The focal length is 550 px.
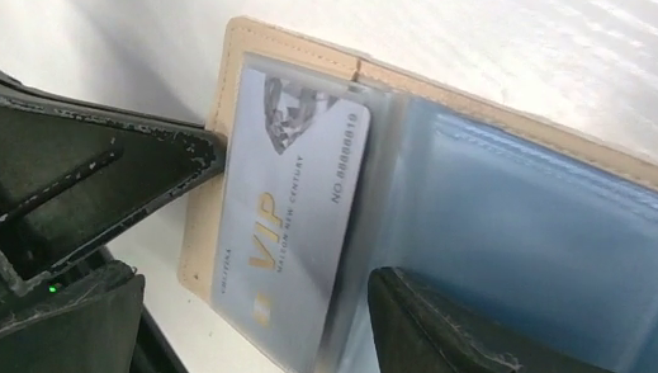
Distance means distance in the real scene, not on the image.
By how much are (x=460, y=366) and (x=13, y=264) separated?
13.9 cm

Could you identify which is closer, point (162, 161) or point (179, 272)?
point (162, 161)

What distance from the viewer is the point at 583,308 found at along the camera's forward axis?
121mm

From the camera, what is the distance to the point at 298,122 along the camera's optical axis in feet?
0.520

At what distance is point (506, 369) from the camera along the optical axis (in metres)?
0.079

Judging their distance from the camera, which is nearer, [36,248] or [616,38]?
[616,38]

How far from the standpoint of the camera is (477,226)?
13.4 centimetres

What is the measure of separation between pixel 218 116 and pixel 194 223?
0.042 meters

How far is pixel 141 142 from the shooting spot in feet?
0.577

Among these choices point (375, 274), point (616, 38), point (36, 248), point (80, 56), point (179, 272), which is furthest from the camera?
point (80, 56)

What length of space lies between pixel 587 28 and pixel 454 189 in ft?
0.143

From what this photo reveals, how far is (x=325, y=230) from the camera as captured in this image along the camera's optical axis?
157mm

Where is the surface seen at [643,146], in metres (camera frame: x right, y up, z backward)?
(0.060, 0.007, -0.113)

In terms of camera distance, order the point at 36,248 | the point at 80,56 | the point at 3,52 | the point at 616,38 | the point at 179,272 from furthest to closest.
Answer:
the point at 3,52, the point at 80,56, the point at 179,272, the point at 36,248, the point at 616,38

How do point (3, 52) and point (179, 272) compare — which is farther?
point (3, 52)

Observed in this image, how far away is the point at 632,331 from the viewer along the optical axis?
11.6cm

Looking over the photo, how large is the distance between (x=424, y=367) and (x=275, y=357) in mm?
86

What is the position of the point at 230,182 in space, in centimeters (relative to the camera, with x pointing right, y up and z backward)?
(-3.4, 0.1, -18.4)

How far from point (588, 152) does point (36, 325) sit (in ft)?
0.369

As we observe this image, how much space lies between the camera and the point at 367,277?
15.6 centimetres

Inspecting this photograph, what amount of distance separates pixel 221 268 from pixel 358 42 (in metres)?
0.091

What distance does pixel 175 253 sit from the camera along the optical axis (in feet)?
0.781

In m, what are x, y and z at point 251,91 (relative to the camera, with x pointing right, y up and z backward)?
(-0.025, 0.030, -0.173)
